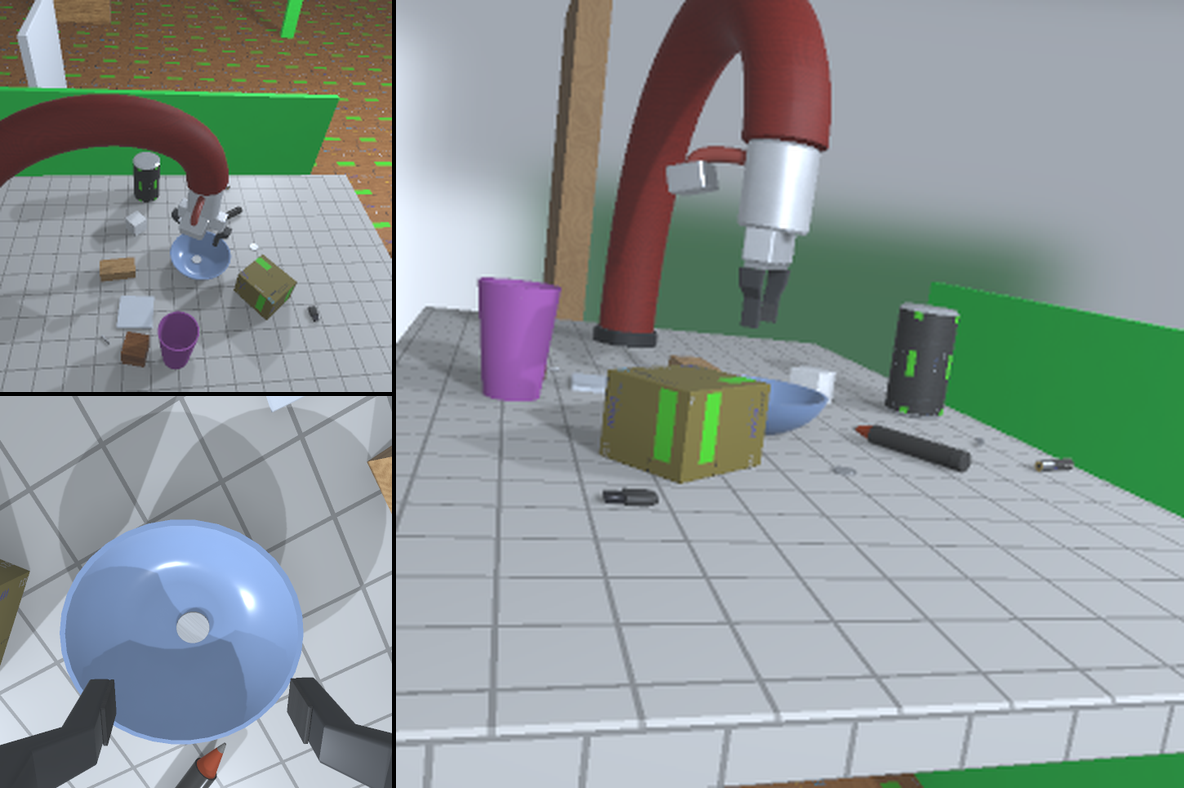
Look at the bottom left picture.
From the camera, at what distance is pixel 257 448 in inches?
7.44

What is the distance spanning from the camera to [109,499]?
0.192 m

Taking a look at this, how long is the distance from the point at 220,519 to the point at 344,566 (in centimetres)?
8.6

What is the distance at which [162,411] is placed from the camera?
0.180m

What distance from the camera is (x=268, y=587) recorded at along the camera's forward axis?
19.0cm

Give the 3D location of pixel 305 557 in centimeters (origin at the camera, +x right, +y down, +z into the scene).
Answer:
(6.9, -2.2, 20.9)

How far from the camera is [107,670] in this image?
0.665ft

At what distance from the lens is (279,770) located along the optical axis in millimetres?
254

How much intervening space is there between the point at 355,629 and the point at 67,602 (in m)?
0.187

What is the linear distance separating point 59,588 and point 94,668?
56mm

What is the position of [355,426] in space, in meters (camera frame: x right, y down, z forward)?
(0.091, -0.095, 0.189)

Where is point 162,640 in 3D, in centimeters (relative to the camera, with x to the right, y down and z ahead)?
(-2.2, 3.2, 21.4)

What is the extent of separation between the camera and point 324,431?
0.189 metres

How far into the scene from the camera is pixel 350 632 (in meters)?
0.225

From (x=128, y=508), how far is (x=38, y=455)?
0.059 metres

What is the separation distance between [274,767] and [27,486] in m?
0.265

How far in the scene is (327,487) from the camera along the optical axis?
19.8 centimetres
